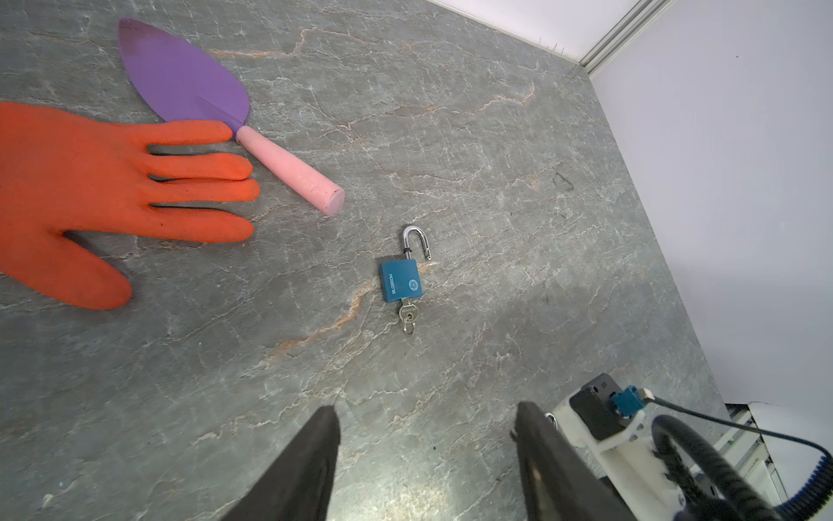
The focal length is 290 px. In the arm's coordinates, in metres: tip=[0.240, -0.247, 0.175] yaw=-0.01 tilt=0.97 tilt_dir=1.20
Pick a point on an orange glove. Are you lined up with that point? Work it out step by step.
Orange glove: at (81, 199)
Where the gripper would land if lowered vertically: (322, 408)
Gap right in the picture ≈ -0.166 m
Gap up in the picture ≈ 0.116 m
Picture right, in the arm's axes = (cos(yaw), sin(yaw)) = (cos(-0.01), sin(-0.01)) = (1.000, -0.010)
Picture up, in the arm's axes = (-sin(yaw), cos(yaw)) = (0.010, 1.000)
Move = gap right × picture right + gap up × picture up = -0.166 × (1.000, -0.010) + 0.116 × (0.010, 1.000) = (-0.165, 0.118) m
New position = tip + move = (0.240, -0.247) + (-0.165, 0.118) = (0.075, -0.129) m
Distance to move = √((-0.165)² + 0.118²) = 0.203 m
Lined up (within 0.02 m)? 0.203 ≥ 0.02, so no
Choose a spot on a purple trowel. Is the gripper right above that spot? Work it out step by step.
Purple trowel: at (189, 86)
Where the gripper would land if lowered vertically: (322, 408)
Gap right in the picture ≈ -0.141 m
Gap up in the picture ≈ 0.234 m
Picture right, in the arm's axes = (cos(yaw), sin(yaw)) = (cos(-0.01), sin(-0.01)) = (1.000, -0.010)
Picture up, in the arm's axes = (-sin(yaw), cos(yaw)) = (0.010, 1.000)
Move = gap right × picture right + gap up × picture up = -0.141 × (1.000, -0.010) + 0.234 × (0.010, 1.000) = (-0.139, 0.235) m
New position = tip + move = (0.240, -0.247) + (-0.139, 0.235) = (0.101, -0.012) m
Distance to move = √((-0.139)² + 0.235²) = 0.273 m
Lined up (within 0.02 m)? 0.273 ≥ 0.02, so no
